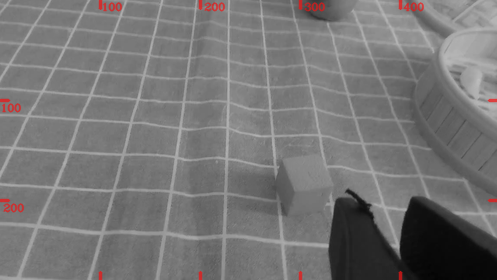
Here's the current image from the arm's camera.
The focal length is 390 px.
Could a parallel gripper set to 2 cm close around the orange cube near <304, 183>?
No

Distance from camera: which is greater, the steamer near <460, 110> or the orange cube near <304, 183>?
steamer

